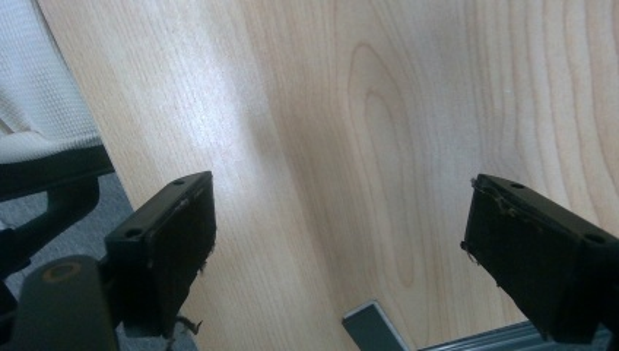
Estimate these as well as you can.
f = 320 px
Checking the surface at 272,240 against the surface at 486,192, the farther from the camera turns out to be the surface at 272,240.
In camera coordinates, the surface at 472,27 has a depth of 13.9cm.
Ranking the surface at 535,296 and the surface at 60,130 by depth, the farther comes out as the surface at 60,130.
